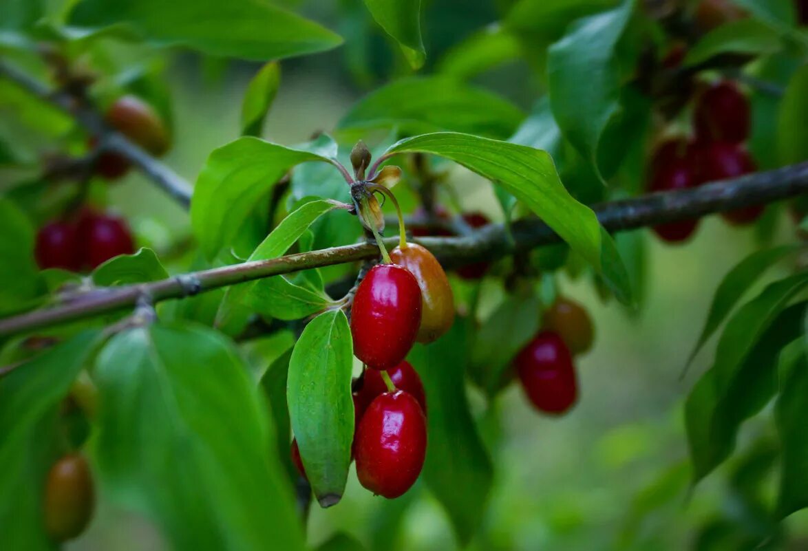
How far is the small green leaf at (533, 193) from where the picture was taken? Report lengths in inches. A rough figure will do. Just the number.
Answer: 7
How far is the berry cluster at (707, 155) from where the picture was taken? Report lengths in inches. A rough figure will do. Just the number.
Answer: 11
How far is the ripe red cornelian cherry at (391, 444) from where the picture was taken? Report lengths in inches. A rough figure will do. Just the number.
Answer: 7
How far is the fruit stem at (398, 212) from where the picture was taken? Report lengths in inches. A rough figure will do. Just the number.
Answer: 7
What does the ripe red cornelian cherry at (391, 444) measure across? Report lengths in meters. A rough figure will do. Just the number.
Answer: 0.01
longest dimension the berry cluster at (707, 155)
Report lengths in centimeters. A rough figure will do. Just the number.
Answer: 4
